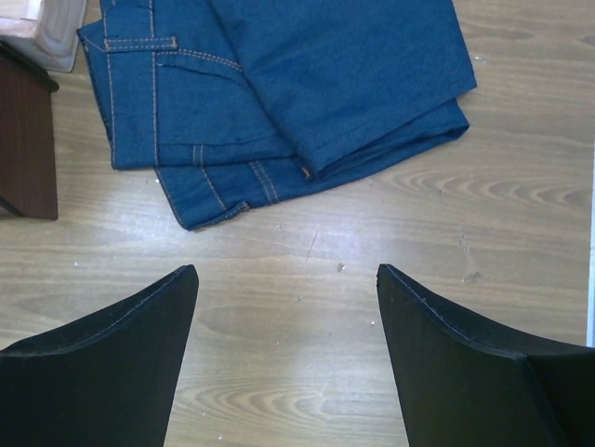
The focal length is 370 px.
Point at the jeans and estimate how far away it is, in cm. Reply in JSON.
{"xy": [261, 102], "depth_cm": 32.7}
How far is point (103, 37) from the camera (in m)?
0.312
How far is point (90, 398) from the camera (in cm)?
7.5
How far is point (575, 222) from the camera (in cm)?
35.6
